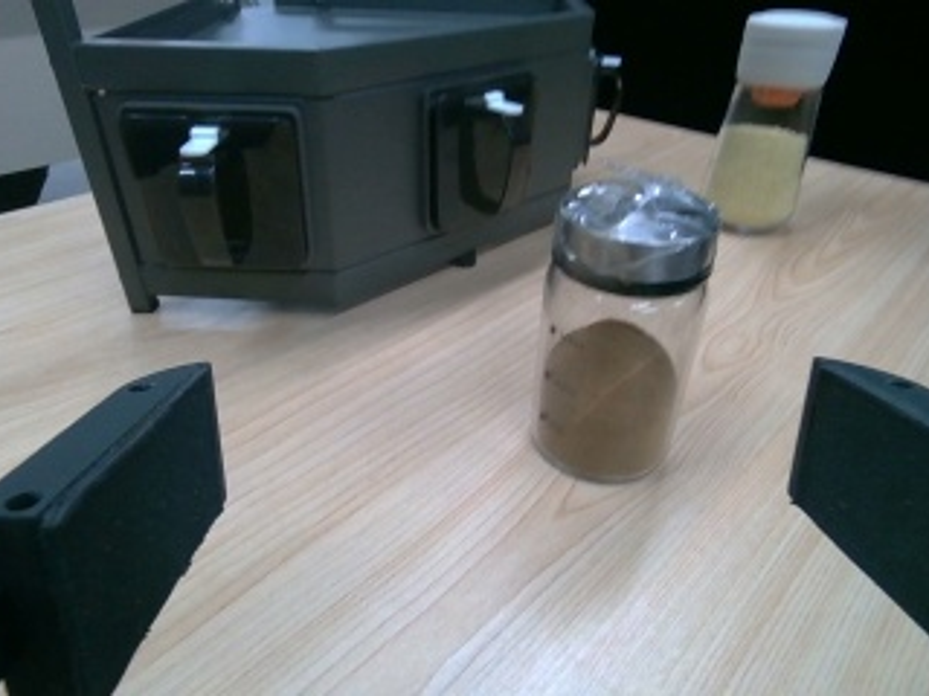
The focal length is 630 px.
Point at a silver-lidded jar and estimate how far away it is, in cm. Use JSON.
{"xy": [637, 224], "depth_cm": 22.9}
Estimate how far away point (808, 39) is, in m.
0.42
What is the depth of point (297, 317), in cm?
38.6
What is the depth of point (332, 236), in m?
0.36
